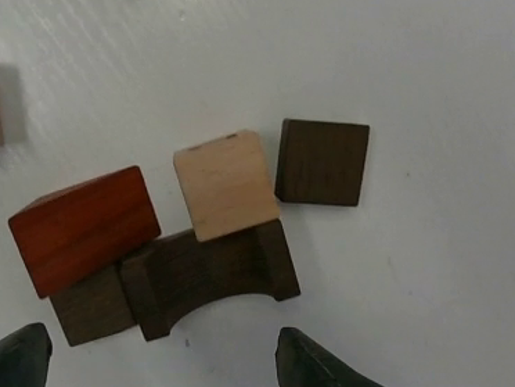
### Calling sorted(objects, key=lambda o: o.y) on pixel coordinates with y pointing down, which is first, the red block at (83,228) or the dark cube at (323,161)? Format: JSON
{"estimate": "the dark cube"}

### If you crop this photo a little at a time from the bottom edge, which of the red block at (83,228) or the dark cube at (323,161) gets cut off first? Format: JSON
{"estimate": "the red block"}

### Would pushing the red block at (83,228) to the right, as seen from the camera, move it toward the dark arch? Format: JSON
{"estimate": "yes"}

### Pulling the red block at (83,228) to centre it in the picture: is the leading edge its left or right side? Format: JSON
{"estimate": "right"}

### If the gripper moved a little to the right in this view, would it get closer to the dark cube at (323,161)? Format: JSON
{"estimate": "yes"}

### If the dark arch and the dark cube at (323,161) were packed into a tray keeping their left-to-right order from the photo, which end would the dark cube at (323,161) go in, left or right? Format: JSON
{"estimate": "right"}

